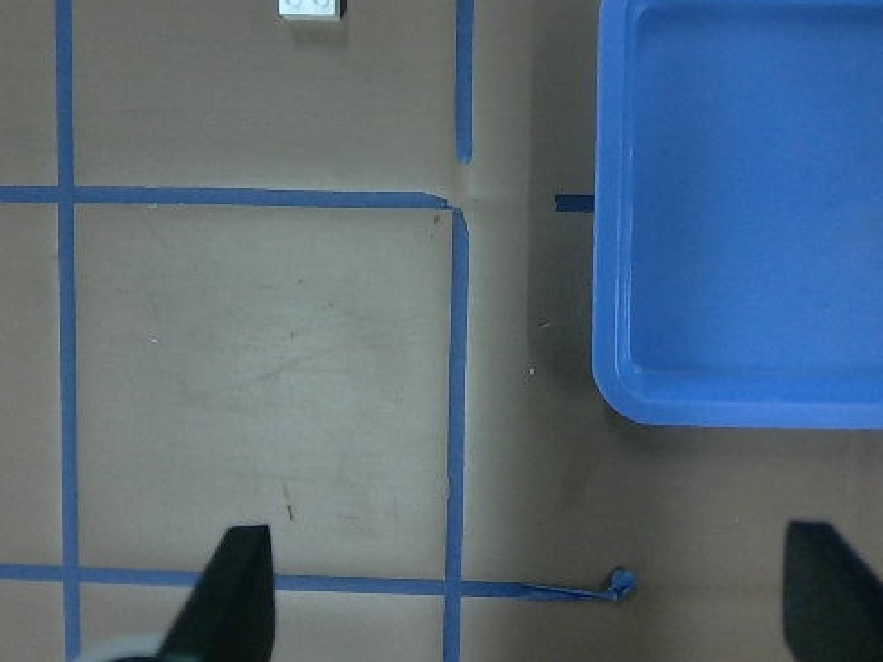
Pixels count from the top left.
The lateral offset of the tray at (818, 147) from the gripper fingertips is 19.0 cm right.
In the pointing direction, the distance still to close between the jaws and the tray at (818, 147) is 34.3 cm.
